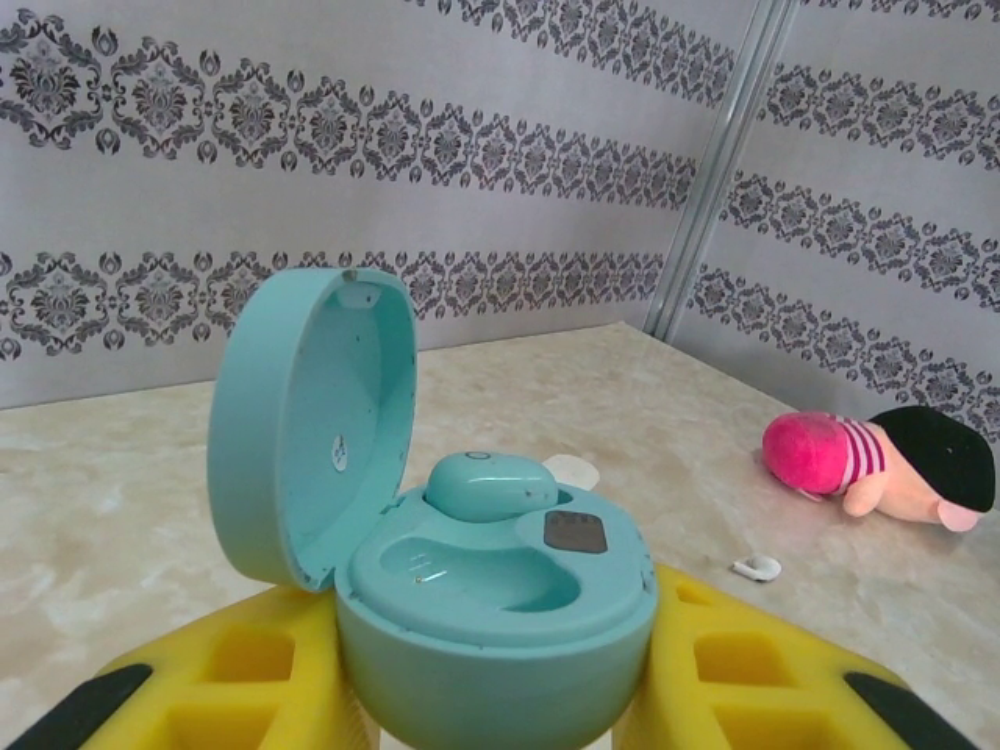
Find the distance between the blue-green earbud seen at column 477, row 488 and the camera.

0.091 m

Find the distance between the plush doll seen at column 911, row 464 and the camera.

0.512 m

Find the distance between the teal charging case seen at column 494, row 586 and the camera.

0.077 m

